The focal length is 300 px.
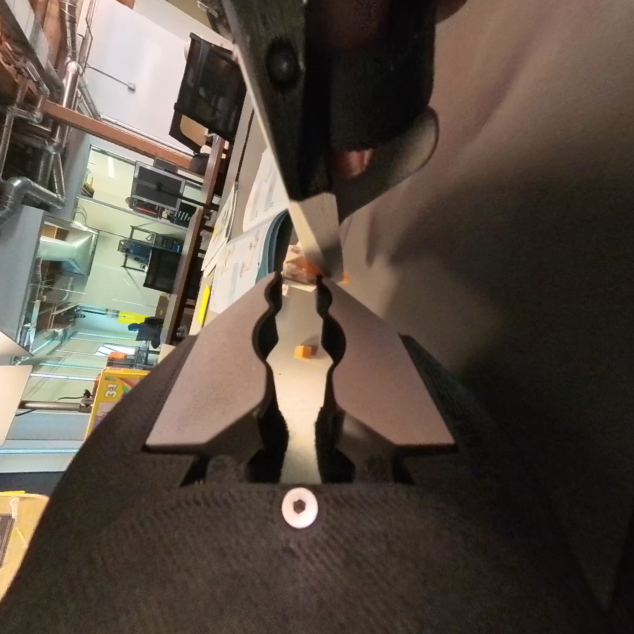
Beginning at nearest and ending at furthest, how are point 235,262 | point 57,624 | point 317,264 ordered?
point 57,624
point 317,264
point 235,262

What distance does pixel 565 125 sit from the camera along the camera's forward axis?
0.094 metres

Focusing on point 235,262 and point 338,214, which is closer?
point 338,214

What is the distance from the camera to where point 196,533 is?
4.8 cm

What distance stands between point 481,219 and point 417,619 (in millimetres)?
115

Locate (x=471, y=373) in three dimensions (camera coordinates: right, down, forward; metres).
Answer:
(0.053, 0.019, 0.106)

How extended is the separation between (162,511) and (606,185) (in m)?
0.129

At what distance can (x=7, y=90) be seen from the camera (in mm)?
3259

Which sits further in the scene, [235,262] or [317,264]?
[235,262]

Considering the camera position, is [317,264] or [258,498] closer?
[258,498]

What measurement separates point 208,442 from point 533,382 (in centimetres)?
9.0

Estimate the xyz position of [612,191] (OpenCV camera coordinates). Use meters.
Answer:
(0.078, -0.034, 0.082)

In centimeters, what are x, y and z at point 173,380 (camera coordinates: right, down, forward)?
(-3.8, 1.7, 7.7)

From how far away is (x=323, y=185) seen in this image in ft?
0.308

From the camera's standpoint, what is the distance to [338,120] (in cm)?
7.6

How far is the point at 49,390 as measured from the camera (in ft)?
15.653

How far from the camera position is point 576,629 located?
4.4 cm

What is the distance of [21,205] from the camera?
3680 mm

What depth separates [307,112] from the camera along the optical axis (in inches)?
2.93

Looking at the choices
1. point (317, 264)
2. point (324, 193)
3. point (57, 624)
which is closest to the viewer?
point (57, 624)

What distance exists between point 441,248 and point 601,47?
7.1 cm

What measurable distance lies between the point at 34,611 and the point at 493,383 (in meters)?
0.114

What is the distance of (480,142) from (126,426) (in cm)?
15.3
